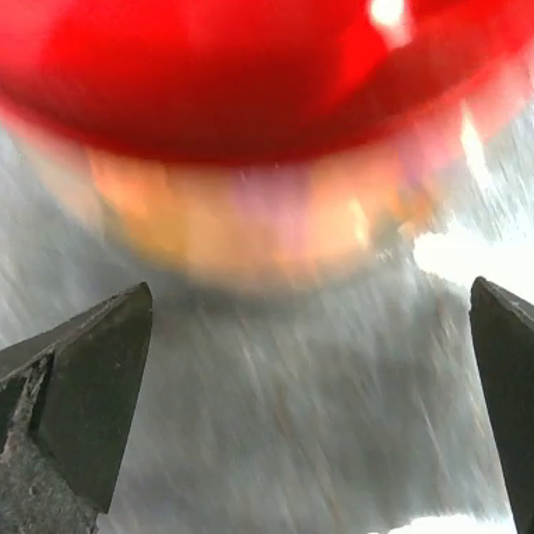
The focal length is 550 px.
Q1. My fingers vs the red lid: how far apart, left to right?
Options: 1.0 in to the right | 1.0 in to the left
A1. 1.0 in to the left

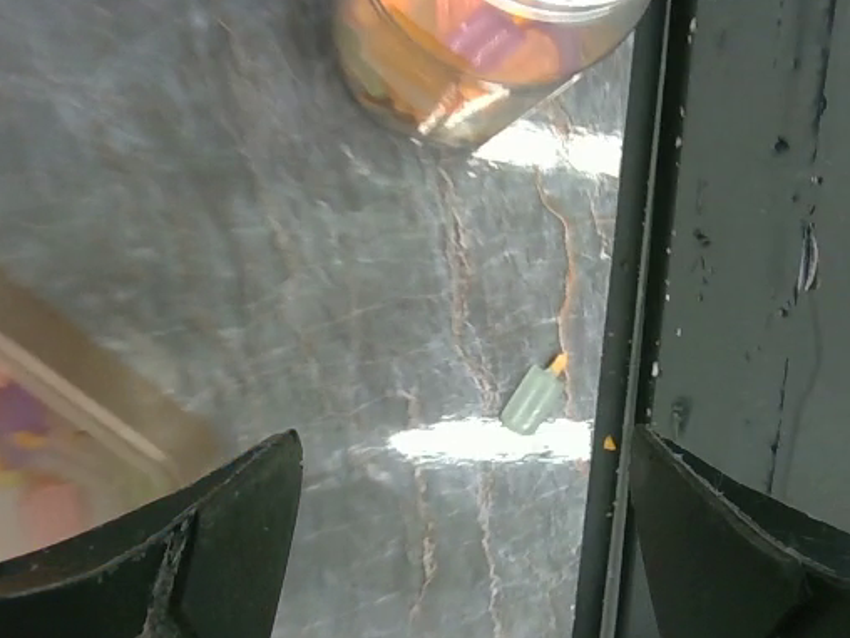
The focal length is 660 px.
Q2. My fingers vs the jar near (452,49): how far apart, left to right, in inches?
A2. 0.1 in to the left

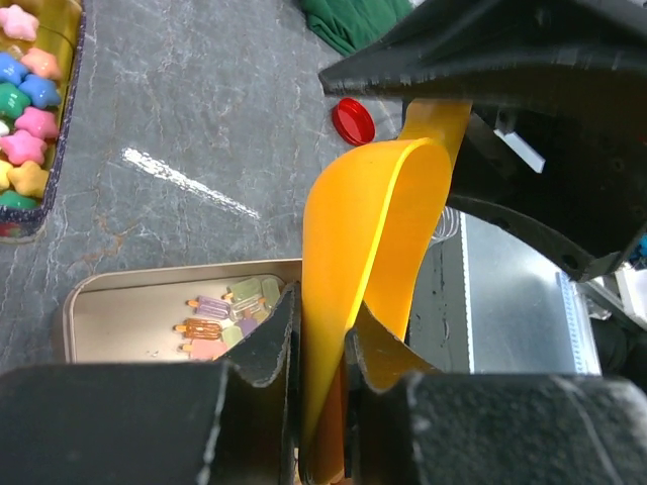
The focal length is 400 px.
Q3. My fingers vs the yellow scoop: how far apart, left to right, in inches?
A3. 0.6 in to the right

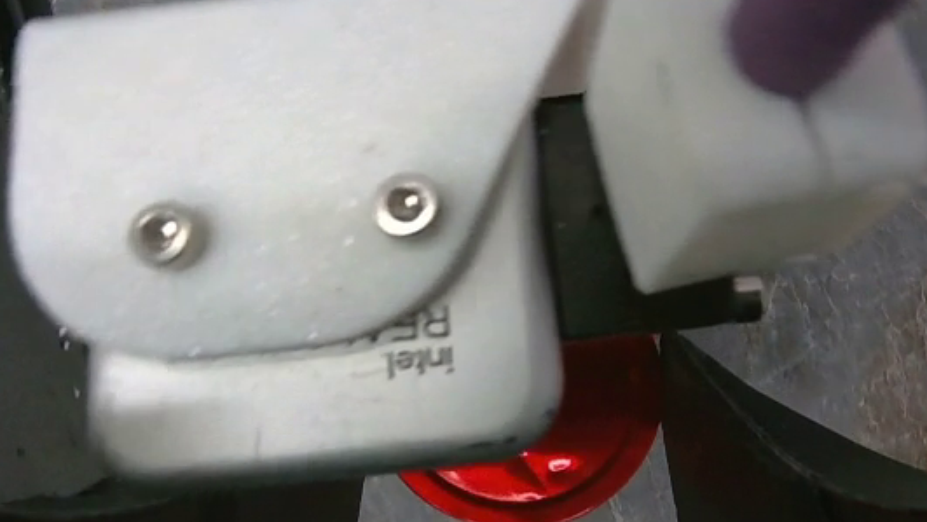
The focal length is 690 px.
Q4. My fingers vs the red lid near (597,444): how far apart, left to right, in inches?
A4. 0.7 in to the right

